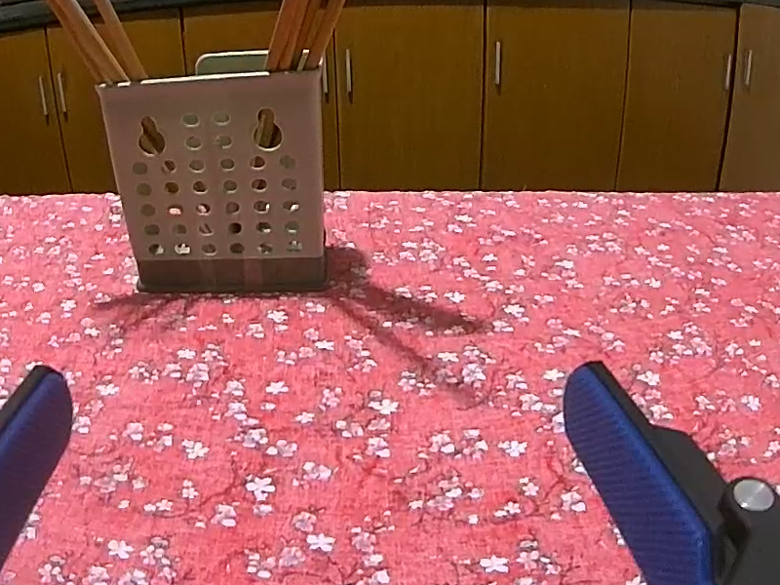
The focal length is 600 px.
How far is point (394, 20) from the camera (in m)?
1.417
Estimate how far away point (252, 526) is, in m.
0.218
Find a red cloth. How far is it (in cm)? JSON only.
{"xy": [319, 562], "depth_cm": 20.2}
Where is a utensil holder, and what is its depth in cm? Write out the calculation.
Pixel: (221, 210)
Edge pixels: (208, 56), (214, 292)
Apparent size = sqrt((214 - 208)^2 + (292 - 56)^2) = 236 px
True size: about 15.5 cm
Distance from the camera = focal length * true size / apparent size = 600 * 15.5 / 236 = 39.4 cm
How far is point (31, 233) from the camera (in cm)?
47.7
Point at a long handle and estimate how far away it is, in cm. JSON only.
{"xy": [113, 29], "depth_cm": 30.8}
